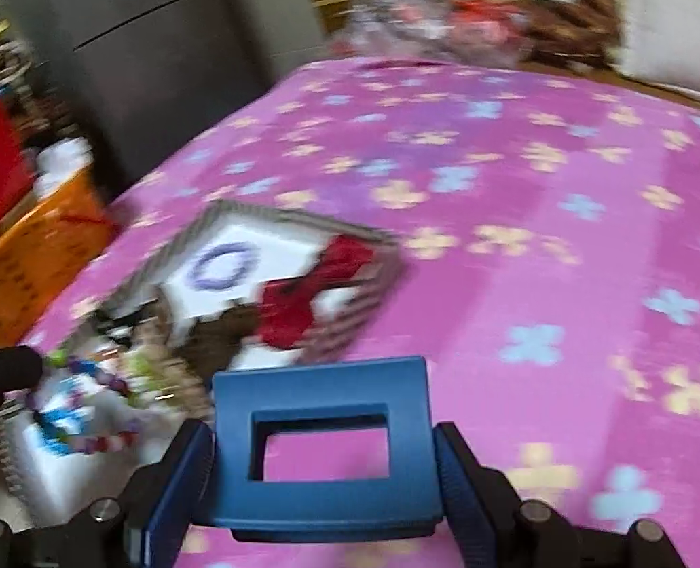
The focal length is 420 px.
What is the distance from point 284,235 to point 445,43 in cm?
68.6

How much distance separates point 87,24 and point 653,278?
1.344 metres

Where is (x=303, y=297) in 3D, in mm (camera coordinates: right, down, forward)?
(-34, 10, 307)

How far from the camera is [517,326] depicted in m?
0.259

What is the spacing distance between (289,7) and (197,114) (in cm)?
57.1

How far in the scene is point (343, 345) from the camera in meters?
0.279

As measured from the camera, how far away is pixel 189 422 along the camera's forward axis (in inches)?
3.98

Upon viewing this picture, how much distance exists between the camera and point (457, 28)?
2.496 ft

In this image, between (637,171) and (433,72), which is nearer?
(637,171)

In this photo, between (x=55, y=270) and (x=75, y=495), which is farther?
(x=55, y=270)

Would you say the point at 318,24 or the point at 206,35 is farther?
the point at 318,24

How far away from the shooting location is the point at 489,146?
436 mm

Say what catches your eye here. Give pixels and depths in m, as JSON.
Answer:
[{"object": "blue clip", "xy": [324, 400], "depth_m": 0.111}]

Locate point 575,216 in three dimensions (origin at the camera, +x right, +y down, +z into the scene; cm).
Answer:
(19.6, -6.1, 32.0)

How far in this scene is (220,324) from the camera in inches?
11.73

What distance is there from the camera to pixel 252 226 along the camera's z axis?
1.357ft

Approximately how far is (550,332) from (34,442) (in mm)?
435

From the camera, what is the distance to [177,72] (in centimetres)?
114.0
